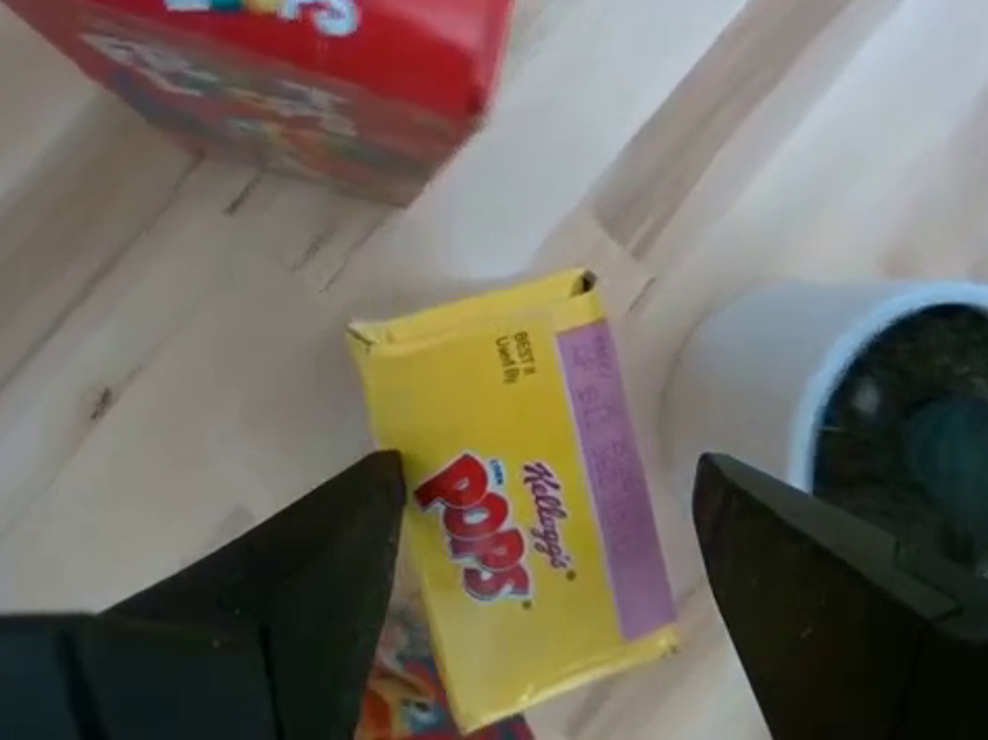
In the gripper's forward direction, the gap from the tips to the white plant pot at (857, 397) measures 7 centimeters.
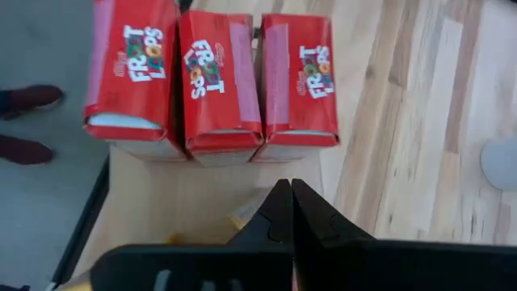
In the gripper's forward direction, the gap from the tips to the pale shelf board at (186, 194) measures 11 centimeters.
